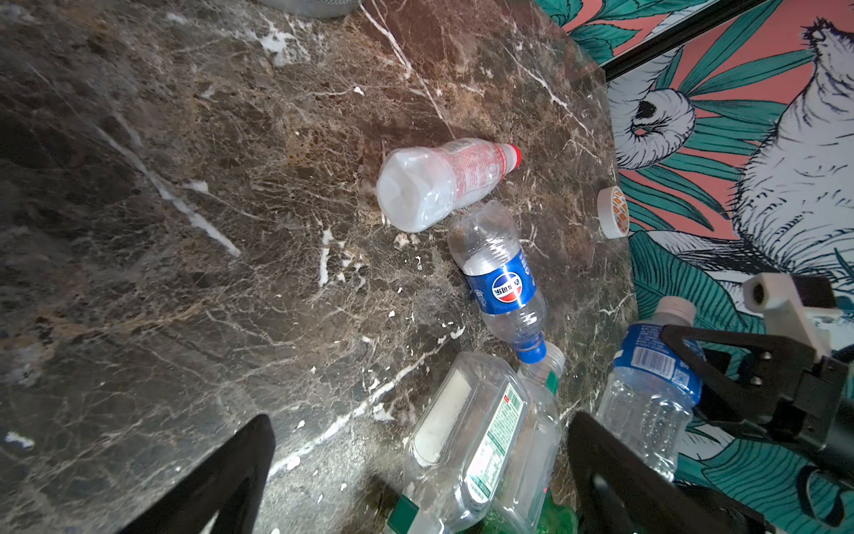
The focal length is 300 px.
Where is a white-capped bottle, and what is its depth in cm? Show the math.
Pixel: (461, 443)
Edge pixels: (413, 433), (504, 470)
Size in the image = √((504 - 413)² + (470 - 433)²) = 98 px
Physical size ≈ 7.2 cm
Distance = focal length · physical size / size in the image = 300 · 7.2 / 98 = 22.0 cm
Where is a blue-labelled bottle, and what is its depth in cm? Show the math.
Pixel: (485, 245)
Edge pixels: (475, 295), (531, 273)
Size in the image = √((531 - 475)² + (295 - 273)²) = 60 px
Physical size ≈ 5.3 cm
Distance = focal length · physical size / size in the image = 300 · 5.3 / 60 = 26.5 cm
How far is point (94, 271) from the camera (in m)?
0.143
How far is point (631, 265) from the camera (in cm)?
64.4
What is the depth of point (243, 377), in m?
0.176
